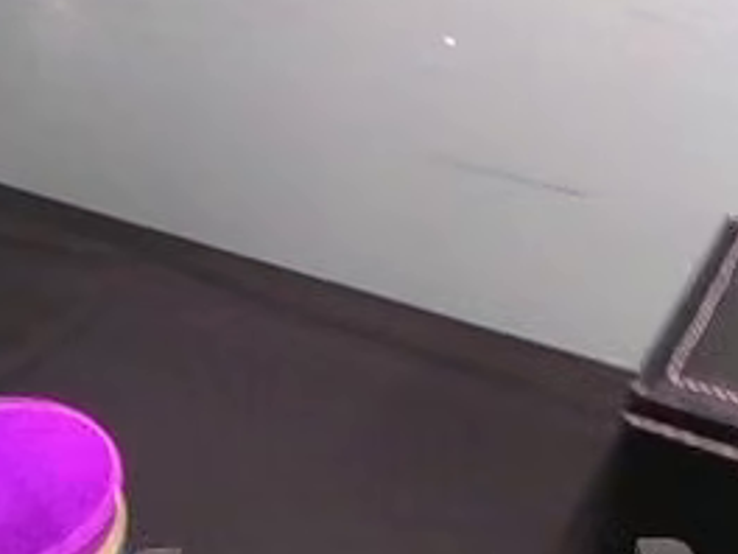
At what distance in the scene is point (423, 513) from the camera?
409 mm

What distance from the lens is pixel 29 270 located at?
1.780 ft

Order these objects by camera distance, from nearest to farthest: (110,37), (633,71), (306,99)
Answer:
(633,71)
(306,99)
(110,37)

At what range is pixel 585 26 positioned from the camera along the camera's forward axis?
2.285 ft

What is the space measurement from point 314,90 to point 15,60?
0.995ft

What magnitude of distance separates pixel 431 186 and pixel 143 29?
0.268 m

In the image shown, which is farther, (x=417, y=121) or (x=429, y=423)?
(x=417, y=121)

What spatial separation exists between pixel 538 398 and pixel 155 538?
0.172 m

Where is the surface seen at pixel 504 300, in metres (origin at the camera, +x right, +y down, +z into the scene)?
(0.099, 0.017, 0.814)

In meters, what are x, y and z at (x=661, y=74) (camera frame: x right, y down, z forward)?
(0.182, -0.127, 0.688)

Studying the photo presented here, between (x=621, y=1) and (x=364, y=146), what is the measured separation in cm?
22.2

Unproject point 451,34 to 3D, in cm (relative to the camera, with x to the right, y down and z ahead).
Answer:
(5.6, -16.5, 74.4)

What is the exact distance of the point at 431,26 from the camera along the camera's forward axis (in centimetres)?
74.7

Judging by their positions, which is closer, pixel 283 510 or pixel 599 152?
pixel 283 510

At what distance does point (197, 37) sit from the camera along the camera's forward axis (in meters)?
0.844

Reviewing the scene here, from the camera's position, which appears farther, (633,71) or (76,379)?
(633,71)

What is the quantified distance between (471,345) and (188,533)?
0.165m

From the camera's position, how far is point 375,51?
77.6 centimetres

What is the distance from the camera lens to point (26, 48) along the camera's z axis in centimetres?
93.4

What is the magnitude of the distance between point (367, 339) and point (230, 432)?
0.087 m

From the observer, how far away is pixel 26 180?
1.004m

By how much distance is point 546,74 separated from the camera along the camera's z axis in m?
0.724

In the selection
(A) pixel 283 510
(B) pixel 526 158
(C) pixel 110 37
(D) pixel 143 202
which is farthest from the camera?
(D) pixel 143 202
